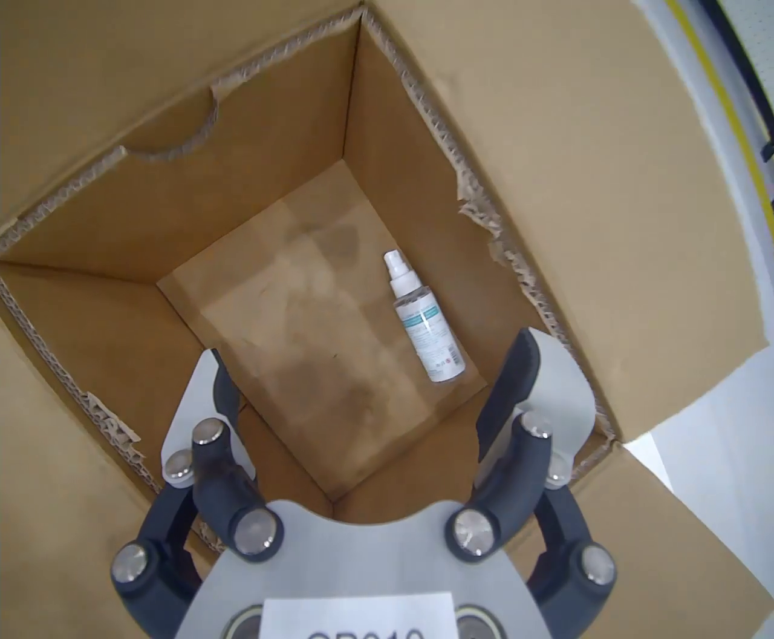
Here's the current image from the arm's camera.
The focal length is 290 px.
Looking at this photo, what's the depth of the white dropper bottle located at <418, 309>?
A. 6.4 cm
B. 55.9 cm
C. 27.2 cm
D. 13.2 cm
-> C
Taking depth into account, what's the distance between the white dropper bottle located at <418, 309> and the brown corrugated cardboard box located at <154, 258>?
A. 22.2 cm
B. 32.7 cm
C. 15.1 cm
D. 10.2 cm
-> A
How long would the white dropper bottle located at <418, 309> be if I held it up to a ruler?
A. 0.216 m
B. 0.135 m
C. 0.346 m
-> B
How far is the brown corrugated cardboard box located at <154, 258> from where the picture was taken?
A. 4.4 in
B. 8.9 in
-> B
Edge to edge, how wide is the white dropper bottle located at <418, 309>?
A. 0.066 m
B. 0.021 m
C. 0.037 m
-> C
